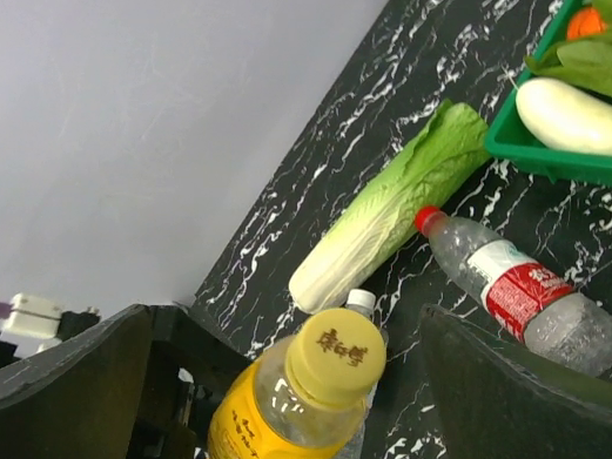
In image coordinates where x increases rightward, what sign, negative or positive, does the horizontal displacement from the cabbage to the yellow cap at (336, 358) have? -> Negative.
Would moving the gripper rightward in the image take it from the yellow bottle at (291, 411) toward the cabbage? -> Yes.
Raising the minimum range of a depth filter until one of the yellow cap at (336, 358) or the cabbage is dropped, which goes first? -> The yellow cap.
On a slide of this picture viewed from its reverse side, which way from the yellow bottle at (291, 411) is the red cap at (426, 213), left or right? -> Left.
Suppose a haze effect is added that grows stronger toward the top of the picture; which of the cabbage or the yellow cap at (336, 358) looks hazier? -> The cabbage.
